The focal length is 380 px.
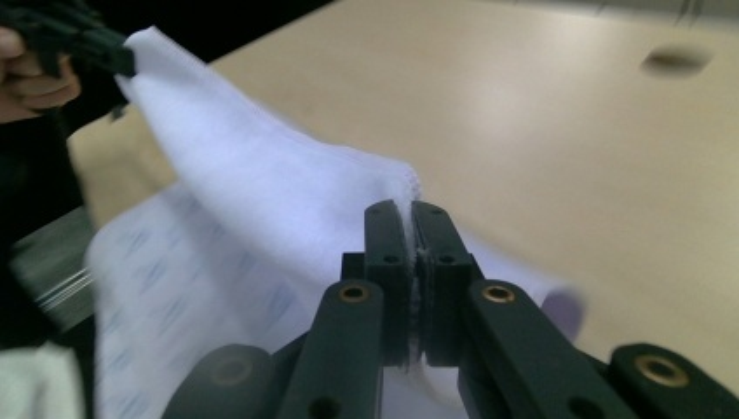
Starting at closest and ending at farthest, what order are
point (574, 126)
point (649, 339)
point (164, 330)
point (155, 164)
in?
point (649, 339)
point (164, 330)
point (574, 126)
point (155, 164)

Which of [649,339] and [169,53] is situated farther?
[169,53]

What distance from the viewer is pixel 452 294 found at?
78 mm

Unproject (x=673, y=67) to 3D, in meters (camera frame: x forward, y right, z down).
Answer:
(0.358, 0.292, -0.137)

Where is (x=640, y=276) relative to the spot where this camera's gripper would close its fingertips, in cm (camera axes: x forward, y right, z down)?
(11.5, 15.6, 3.2)

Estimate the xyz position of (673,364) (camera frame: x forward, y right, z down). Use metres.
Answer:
(0.055, 0.044, 0.022)

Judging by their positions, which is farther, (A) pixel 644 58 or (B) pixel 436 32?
(B) pixel 436 32

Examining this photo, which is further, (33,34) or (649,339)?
(33,34)

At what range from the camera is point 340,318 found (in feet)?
0.205

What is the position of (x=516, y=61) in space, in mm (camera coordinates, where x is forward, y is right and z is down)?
(423, 167, -167)

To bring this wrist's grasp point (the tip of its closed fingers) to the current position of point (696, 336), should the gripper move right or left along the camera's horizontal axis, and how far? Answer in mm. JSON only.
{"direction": "right", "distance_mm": 166}

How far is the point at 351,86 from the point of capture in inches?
18.26

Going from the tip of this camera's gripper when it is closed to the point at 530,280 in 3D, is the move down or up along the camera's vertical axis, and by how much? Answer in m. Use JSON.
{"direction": "down", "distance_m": 0.036}

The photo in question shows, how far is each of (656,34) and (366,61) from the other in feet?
1.069

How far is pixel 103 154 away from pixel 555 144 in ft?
1.696

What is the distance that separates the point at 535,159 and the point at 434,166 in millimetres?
83

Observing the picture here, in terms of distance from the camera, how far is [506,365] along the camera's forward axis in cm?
5.4

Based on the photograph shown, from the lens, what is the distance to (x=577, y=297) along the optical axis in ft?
0.745

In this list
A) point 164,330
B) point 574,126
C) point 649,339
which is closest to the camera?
point 649,339

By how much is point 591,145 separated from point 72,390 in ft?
1.516

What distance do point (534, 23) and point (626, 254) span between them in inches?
14.22

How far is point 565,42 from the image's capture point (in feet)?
1.409

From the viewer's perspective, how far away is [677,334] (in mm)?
202

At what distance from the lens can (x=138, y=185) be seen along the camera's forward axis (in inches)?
16.03

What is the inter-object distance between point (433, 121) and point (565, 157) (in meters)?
0.128

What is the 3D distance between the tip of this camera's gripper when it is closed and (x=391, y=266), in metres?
0.036

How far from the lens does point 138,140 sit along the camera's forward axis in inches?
18.92
